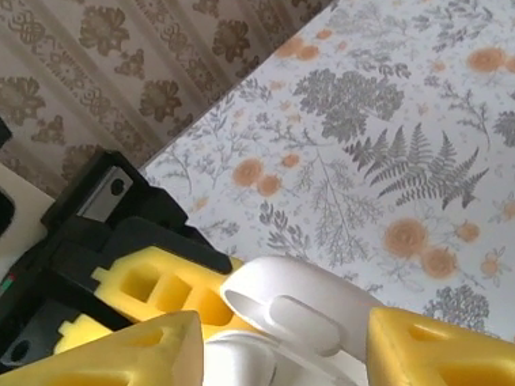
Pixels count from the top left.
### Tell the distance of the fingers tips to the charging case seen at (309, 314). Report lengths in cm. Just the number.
1.7

